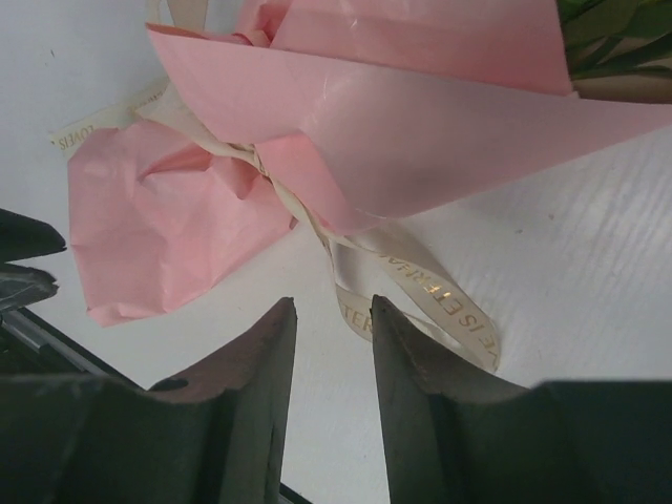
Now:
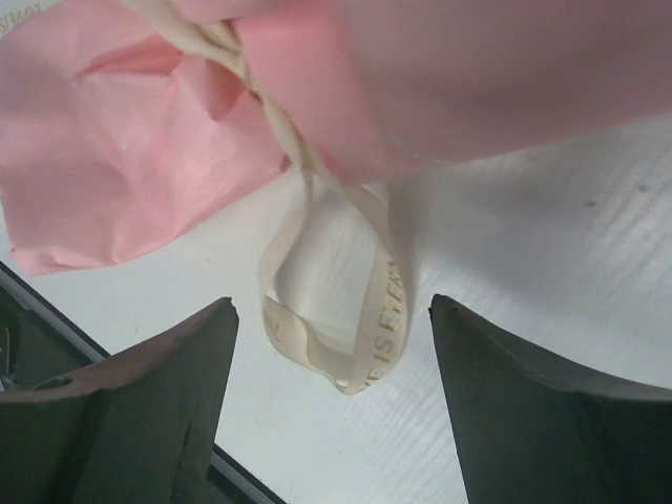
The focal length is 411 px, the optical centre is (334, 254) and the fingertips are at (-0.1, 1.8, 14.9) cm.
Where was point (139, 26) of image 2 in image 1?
[181, 139]
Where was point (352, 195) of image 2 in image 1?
[345, 239]
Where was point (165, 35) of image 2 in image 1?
[201, 145]
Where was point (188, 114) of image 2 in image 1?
[220, 196]
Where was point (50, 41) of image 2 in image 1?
[117, 154]
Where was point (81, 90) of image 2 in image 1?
[142, 186]
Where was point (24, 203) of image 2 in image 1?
[97, 271]
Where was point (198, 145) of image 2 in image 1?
[228, 217]
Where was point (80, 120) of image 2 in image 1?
[139, 207]
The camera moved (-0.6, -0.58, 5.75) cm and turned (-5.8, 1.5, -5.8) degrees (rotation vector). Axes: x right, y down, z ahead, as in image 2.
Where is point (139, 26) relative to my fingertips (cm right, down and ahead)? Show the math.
In image 1: (181, 139)
Lens distortion: small
Corrected for the turn = (181, 139) rotated by (5.8, -1.5, 5.8) degrees = (178, 75)
Disparity in y = 75 − 26 = 49 px
Pixels from centre = 75 − 254 = -179 px
Depth = (focal length × move down − pixels from centre × move ahead) ÷ disparity = (411 × (-0.58) − (-179) × 5.75) ÷ 49 = (-238.38 − (-1029.25)) ÷ 49 = 790.87 ÷ 49 = 16.1 cm
Right of the camera = (x − centre x) × depth ÷ focal length = (139 − 334) × 16.1 ÷ 411 = -7.6 cm
Down from the camera = (y − centre y) × depth ÷ focal length = (26 − 254) × 16.1 ÷ 411 = -8.9 cm
Offset = (right, down, depth) − fingertips = (-7.6, -8.9, 16.1) − (-0.1, 1.8, 14.9) = (-7.5, -10.7, 1.2) cm
Would closing now pinch that exact spot? no
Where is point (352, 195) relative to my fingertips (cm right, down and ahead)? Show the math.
In image 1: (345, 239)
Lens distortion: small
Corrected for the turn = (345, 239) rotated by (5.8, -1.5, 5.8) degrees = (338, 198)
Disparity in x = 338 − 352 = -14 px
Pixels from centre = 338 − 334 = 4 px
Depth = (focal length × move right − pixels from centre × move ahead) ÷ disparity = (411 × (-0.6) − 4 × 5.75) ÷ (-14) = (-246.6 − 23) ÷ (-14) = -269.6 ÷ (-14) = 19.3 cm
Right of the camera = (x − centre x) × depth ÷ focal length = (352 − 334) × 19.3 ÷ 411 = 0.8 cm
Down from the camera = (y − centre y) × depth ÷ focal length = (195 − 254) × 19.3 ÷ 411 = -2.8 cm
Offset = (right, down, depth) − fingertips = (0.8, -2.8, 19.3) − (-0.1, 1.8, 14.9) = (0.9, -4.6, 4.4) cm
Would closing now pinch that exact spot? no
